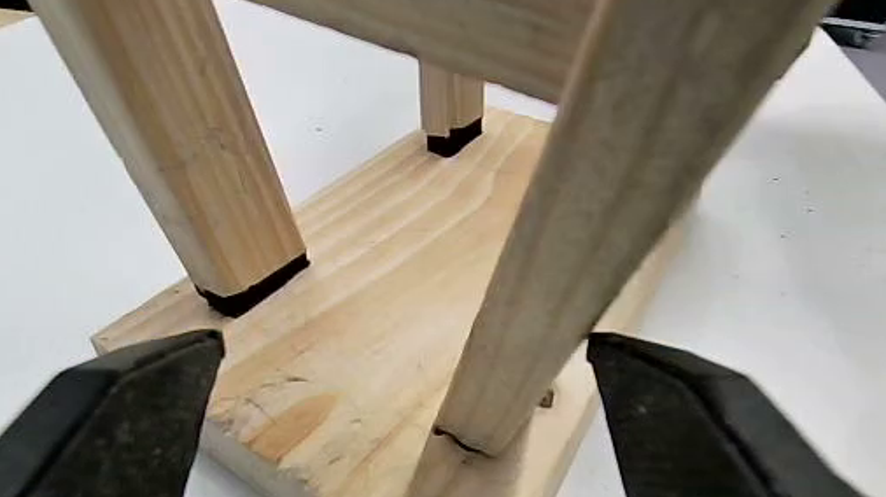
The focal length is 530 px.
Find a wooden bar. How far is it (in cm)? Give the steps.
Pixel: (139, 37)
Edges: (75, 77), (209, 0)
Size in the image = √((209 - 75)² + (77 - 0)²) = 155 px
Actual size ≈ 3.3 cm
Depth = focal length · actual size / size in the image = 530 · 3.3 / 155 = 11.3 cm
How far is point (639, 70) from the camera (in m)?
0.051
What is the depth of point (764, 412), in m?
0.063
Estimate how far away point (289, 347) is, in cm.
16.1
